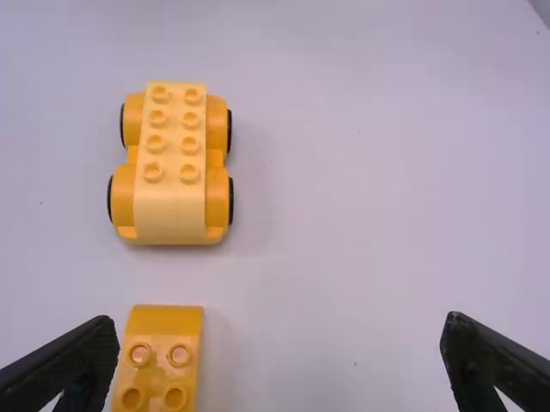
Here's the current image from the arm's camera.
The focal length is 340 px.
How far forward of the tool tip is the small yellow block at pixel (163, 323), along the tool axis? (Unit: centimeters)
4.0 centimeters.
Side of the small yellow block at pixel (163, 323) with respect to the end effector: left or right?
Left.
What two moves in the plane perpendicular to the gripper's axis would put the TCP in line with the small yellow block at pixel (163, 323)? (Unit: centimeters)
5.0 centimeters to the left, 3.6 centimeters down.
